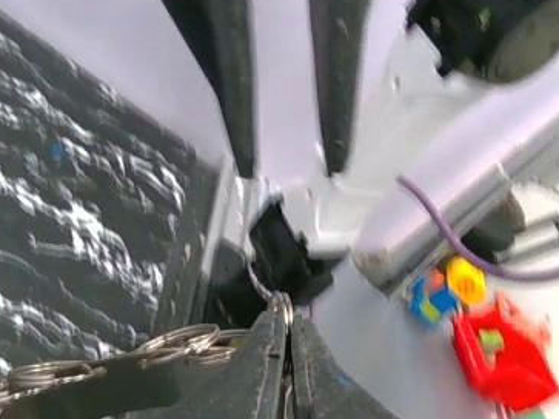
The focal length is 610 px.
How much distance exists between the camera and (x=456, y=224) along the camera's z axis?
0.860 m

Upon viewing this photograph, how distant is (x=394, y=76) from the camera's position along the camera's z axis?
0.426 m

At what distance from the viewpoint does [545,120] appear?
79.3 centimetres

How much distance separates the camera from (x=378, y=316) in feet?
2.754

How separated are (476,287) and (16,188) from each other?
0.629 m

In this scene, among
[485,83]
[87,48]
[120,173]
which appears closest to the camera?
[485,83]

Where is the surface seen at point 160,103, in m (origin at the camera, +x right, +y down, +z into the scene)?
(-0.151, -0.134, 0.789)

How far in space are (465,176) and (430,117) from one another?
449mm

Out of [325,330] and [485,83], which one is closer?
[485,83]

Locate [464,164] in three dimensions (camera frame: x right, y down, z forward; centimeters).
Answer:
(25.8, -6.3, 84.2)

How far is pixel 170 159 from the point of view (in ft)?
2.434

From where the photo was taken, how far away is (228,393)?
9.0 cm

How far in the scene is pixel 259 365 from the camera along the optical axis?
0.103 m

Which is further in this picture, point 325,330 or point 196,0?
point 325,330

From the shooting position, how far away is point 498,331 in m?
0.964

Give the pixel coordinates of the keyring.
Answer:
(77,376)

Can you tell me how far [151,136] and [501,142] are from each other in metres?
0.464

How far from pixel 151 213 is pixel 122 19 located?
0.253m
